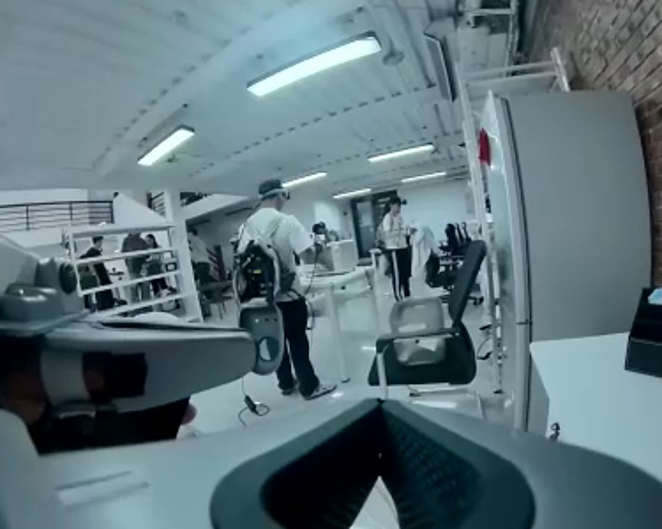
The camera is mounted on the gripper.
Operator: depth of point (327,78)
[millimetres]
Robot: About 2533mm.
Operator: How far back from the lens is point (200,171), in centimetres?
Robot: The depth is 447.1cm.
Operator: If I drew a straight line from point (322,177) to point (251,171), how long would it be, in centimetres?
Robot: Close to 123.1cm.
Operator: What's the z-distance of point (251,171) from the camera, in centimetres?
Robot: Approximately 453.0cm.
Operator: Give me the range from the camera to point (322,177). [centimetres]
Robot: It's 446.0cm away.
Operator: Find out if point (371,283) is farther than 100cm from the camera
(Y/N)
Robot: Y
